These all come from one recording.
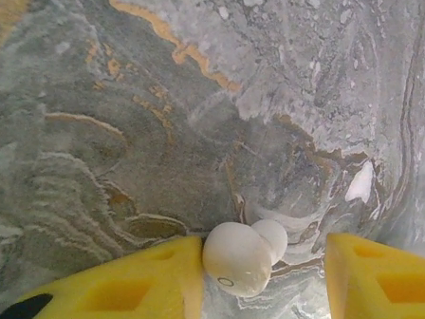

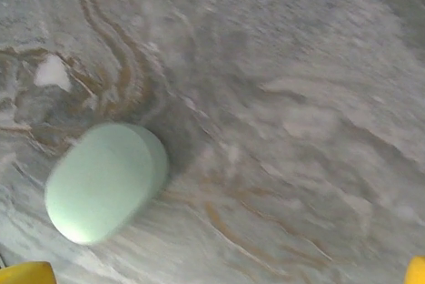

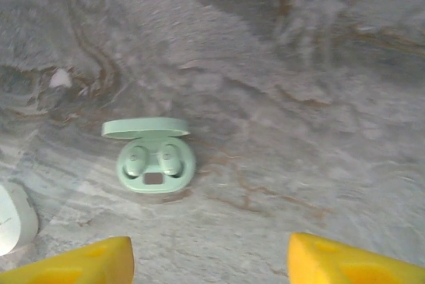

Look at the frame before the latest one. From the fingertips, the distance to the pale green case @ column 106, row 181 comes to 8 cm.
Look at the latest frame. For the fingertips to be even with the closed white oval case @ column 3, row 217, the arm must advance 11 cm.
